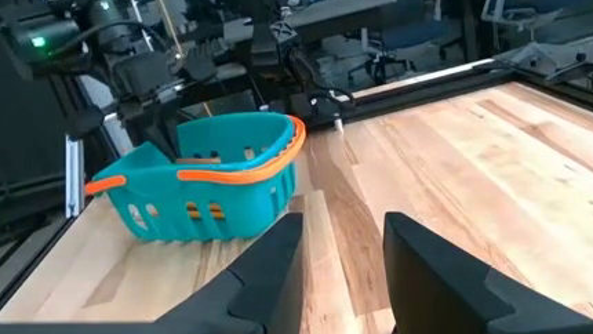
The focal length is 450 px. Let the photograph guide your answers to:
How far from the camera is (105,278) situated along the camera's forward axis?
496 millimetres

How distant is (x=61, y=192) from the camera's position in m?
0.800

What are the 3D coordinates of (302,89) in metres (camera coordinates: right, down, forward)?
(0.011, -0.131, 0.746)

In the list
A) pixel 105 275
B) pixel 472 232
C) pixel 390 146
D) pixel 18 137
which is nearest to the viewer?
pixel 472 232

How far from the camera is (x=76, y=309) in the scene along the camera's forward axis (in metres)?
0.449

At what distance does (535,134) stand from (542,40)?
3466mm

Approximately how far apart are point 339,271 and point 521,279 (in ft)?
0.487

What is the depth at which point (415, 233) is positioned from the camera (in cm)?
9.2

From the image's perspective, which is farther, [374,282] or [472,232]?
[472,232]

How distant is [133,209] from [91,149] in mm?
300

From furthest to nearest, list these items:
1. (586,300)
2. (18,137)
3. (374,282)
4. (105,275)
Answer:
(18,137) > (105,275) > (374,282) > (586,300)

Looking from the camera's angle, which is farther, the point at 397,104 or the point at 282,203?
the point at 397,104

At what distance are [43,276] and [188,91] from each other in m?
0.277

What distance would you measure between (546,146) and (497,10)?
3.050m

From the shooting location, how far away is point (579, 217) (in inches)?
15.48

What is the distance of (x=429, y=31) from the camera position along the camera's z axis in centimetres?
318.7

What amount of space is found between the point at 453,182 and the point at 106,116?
39.0 cm

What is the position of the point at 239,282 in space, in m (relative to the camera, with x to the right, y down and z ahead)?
(-0.009, 0.018, 0.069)

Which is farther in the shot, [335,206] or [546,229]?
[335,206]

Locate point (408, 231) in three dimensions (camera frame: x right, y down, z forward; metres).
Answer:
(0.023, 0.013, 0.093)

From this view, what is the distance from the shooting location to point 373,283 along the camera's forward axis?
1.238 ft

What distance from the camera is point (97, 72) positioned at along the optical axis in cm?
49.2

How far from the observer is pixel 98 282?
19.29 inches
